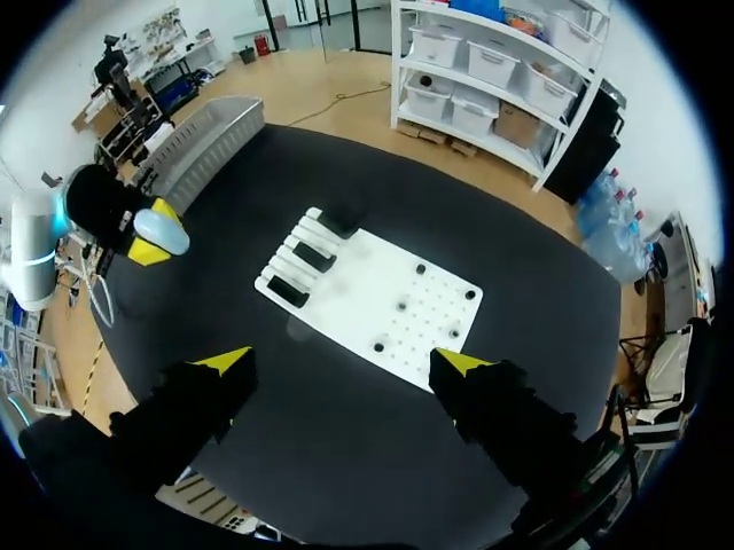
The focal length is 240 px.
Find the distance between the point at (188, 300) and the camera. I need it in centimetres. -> 34.0 centimetres
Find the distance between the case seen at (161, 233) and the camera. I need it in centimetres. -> 14.2 centimetres
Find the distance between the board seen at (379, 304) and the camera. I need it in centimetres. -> 31.5 centimetres
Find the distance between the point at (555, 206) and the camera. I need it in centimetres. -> 121.6 centimetres
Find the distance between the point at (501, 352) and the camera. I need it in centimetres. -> 27.7 centimetres
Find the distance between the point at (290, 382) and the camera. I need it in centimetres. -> 28.8 centimetres
